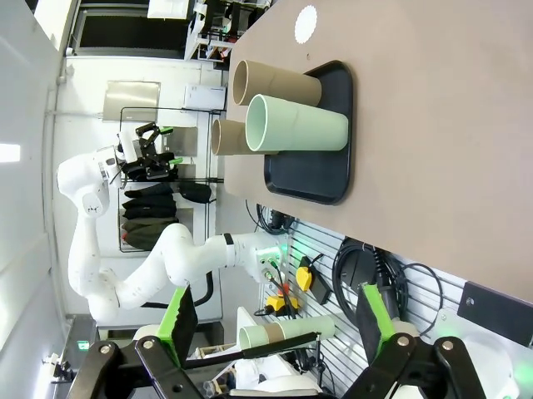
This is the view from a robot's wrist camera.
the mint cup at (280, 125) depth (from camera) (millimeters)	420
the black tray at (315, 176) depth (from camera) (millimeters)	589
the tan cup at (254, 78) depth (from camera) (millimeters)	482
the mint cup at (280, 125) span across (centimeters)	7.3
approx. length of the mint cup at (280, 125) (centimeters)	17.1
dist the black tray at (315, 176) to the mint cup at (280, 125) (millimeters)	194
